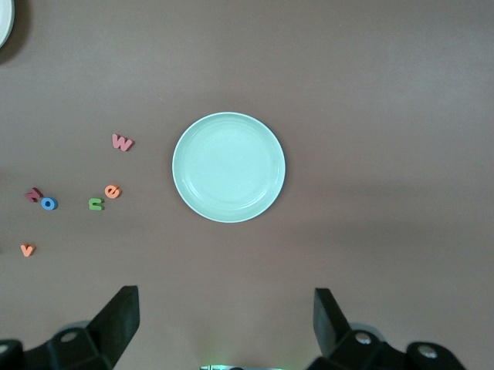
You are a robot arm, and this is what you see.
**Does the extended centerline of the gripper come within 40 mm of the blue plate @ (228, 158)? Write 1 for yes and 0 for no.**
0

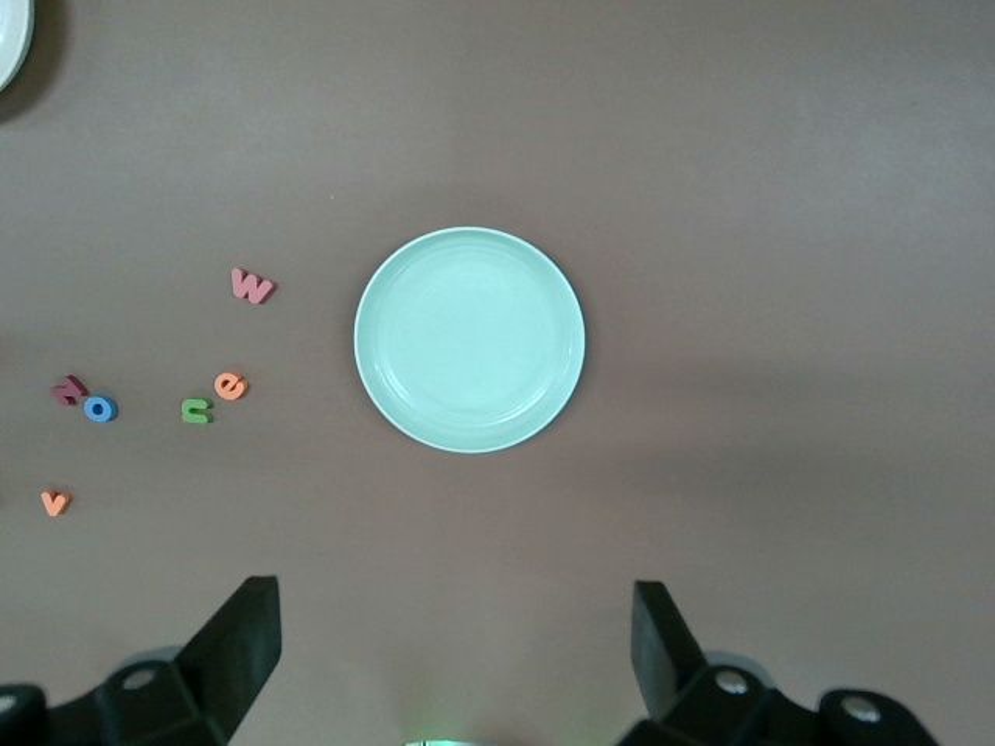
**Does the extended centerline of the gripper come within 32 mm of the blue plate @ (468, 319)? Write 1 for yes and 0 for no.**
0

